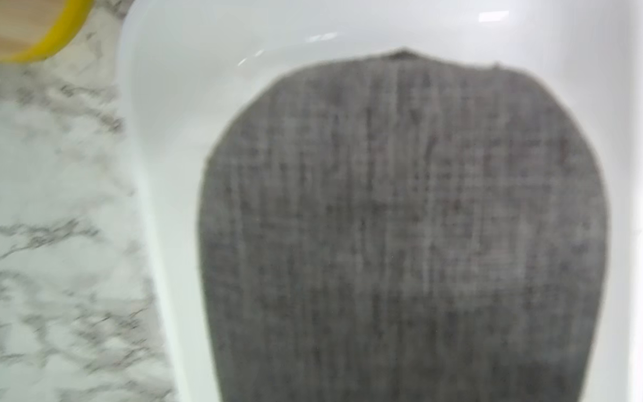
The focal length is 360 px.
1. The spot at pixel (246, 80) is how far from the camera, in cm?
24.4
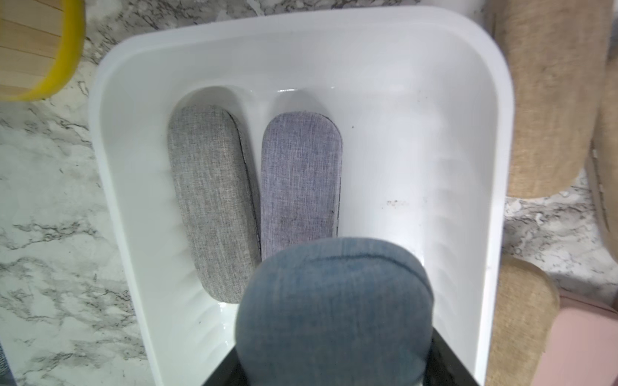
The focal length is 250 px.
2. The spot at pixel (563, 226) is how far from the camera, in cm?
18.3
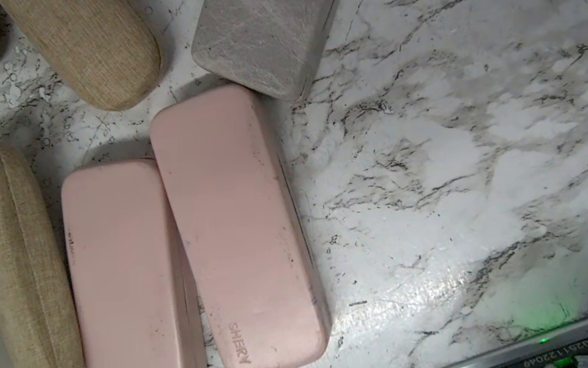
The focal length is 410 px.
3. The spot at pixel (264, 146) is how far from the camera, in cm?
24.6
